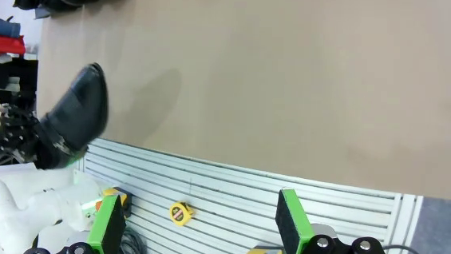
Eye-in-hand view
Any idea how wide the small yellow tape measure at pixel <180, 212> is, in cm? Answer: approx. 5.8 centimetres
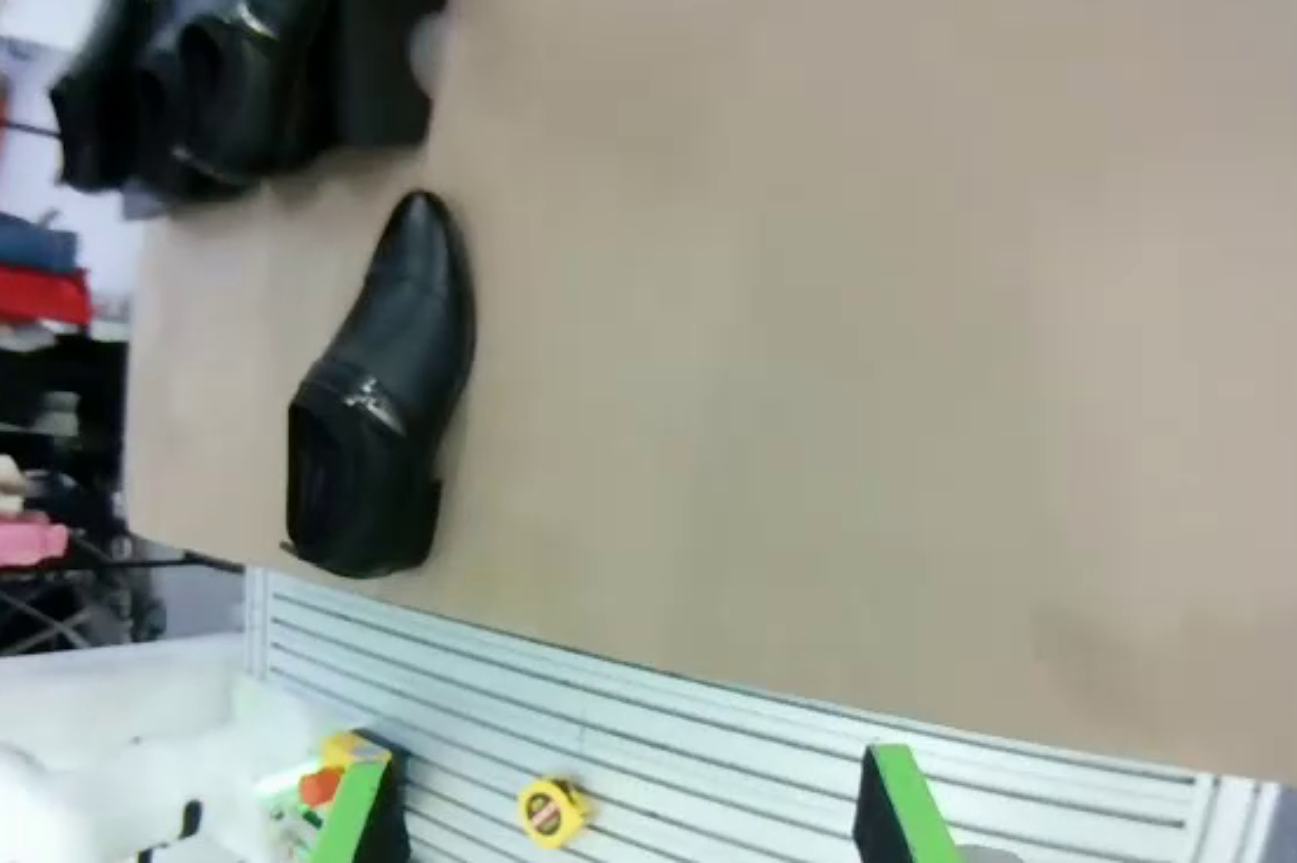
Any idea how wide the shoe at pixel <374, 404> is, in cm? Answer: approx. 9.9 centimetres
